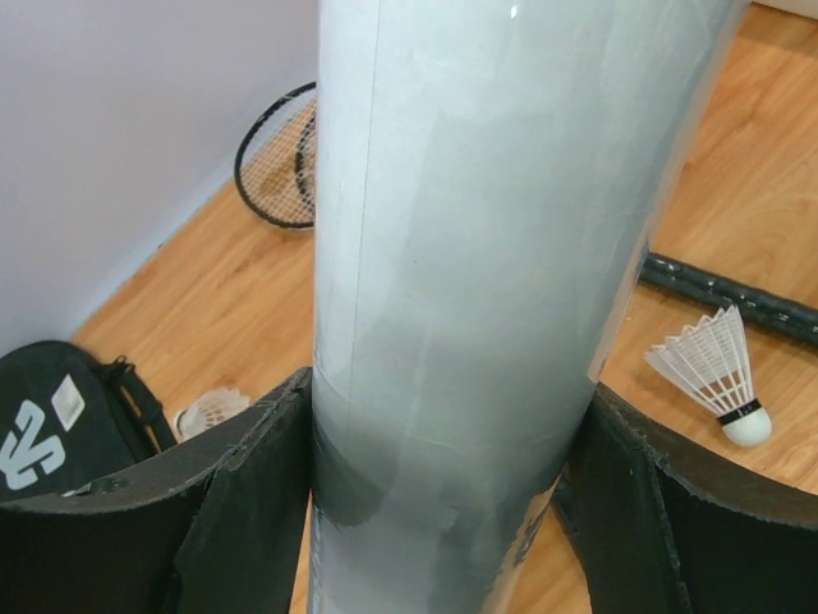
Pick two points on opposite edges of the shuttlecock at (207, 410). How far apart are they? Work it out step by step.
Physical size ≈ 6.4 cm
Endpoints: (177, 426), (240, 394)
Size in pixels = √((240 − 177)² + (426 − 394)²) = 71 px
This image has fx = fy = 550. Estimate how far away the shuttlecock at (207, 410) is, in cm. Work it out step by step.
Depth = focal length × physical size / size in pixels = 550 × 6.4 / 71 = 49.6 cm
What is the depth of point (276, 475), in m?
0.102
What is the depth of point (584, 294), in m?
0.084
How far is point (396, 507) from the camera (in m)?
0.111
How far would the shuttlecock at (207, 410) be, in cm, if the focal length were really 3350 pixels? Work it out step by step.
Depth = focal length × physical size / size in pixels = 3350 × 6.4 / 71 = 302.0 cm
